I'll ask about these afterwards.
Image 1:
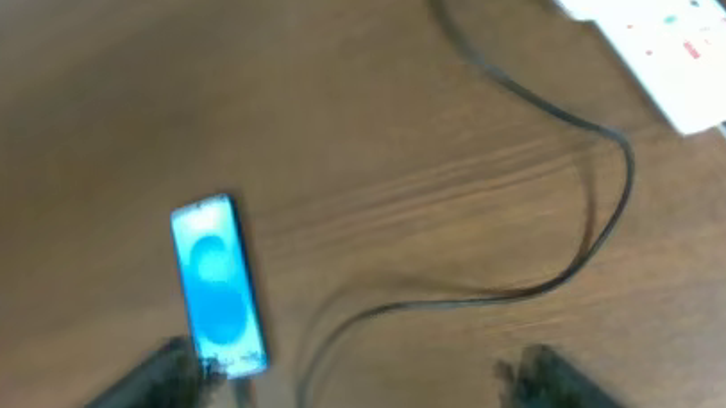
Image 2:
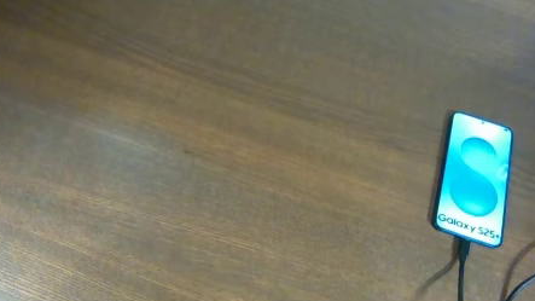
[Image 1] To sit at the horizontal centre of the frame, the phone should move right.
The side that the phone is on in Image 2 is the right.
